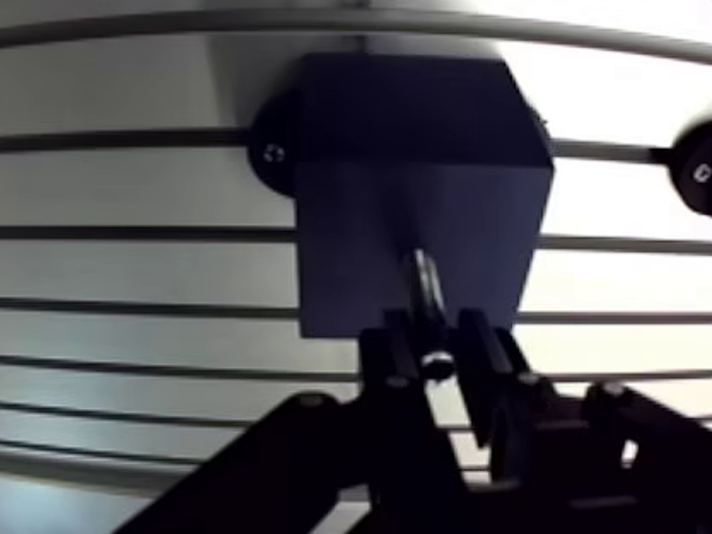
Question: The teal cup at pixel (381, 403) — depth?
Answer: Can't see any teal cup

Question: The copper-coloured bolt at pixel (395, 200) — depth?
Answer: Not in this picture

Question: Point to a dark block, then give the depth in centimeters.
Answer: (417, 130), 19.0 centimetres

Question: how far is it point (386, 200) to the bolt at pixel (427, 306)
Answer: Roughly 3.2 centimetres

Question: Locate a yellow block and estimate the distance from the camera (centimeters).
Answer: Can't see any yellow block

